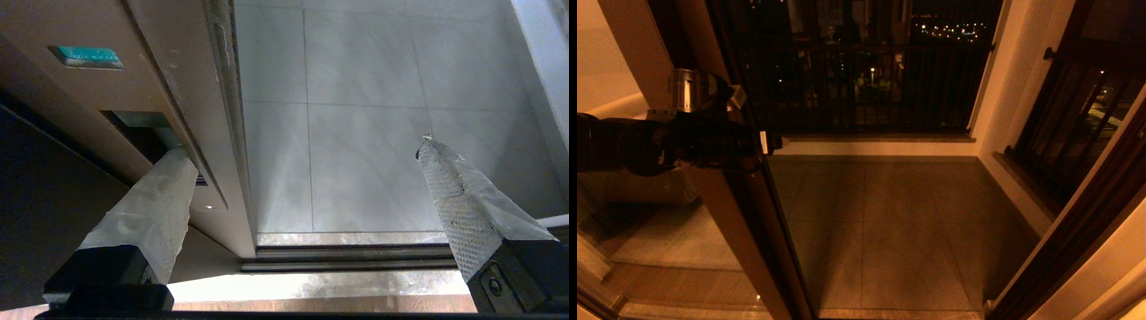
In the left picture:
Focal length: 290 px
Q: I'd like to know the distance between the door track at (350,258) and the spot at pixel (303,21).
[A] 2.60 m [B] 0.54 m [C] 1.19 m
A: [C]
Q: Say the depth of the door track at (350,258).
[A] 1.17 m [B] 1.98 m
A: [A]
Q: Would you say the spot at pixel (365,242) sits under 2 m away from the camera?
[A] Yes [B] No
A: [A]
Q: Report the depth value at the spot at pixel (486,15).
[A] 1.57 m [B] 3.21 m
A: [A]
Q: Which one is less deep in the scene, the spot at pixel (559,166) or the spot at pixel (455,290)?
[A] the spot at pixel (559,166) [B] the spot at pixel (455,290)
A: [B]
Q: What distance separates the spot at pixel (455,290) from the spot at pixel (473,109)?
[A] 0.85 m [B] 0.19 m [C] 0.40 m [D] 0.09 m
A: [A]
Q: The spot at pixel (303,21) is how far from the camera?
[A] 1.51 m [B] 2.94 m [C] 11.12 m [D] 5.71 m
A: [A]
